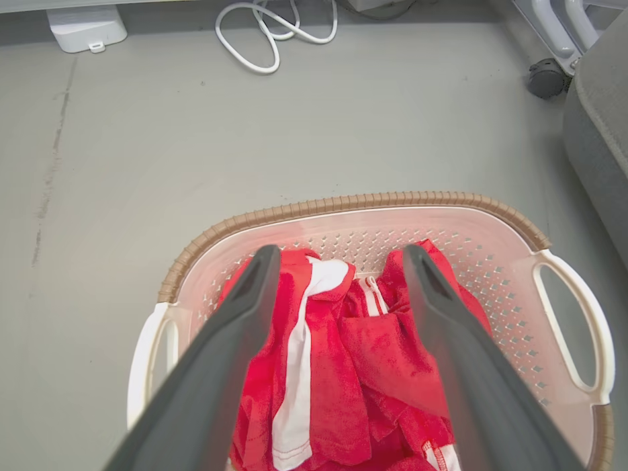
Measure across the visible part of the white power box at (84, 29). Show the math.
True span ≈ 9.4 cm
Edge pixels: (51, 32), (124, 27)
Apparent span = sqrt((124 - 51)^2 + (32 - 27)^2) = 73 px
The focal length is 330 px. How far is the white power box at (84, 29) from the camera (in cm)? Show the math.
Depth = focal length * true span / apparent span = 330 * 9.4 / 73 = 42.5 cm
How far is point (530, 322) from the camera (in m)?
0.276
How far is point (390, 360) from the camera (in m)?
0.236
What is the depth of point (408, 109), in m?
0.507
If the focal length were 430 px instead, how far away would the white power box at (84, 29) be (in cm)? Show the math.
Depth = focal length * true span / apparent span = 430 * 9.4 / 73 = 55.4 cm
